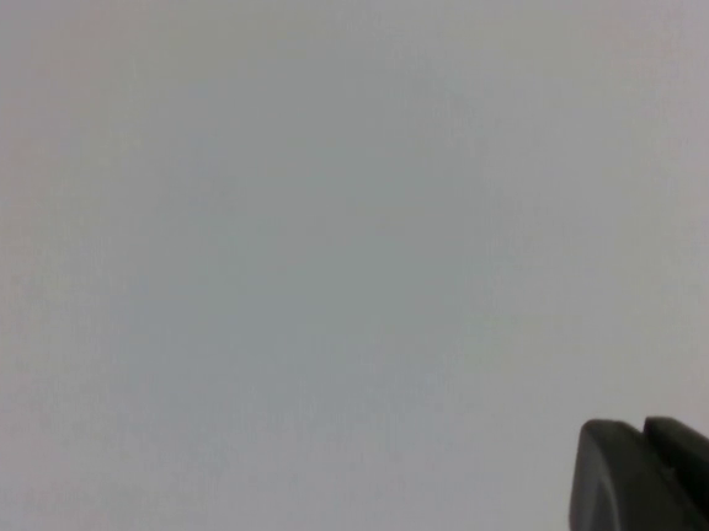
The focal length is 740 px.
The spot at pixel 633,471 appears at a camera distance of 9.2 cm.
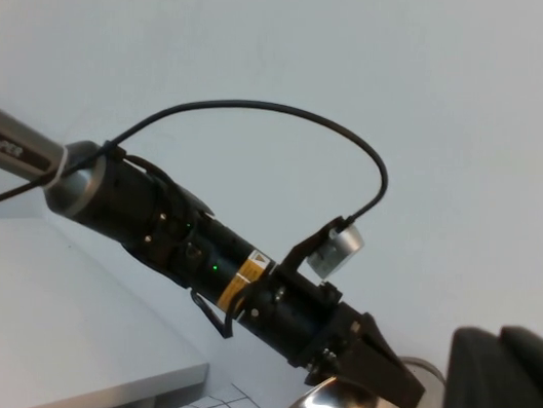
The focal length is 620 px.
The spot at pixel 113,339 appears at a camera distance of 89.8 cm.
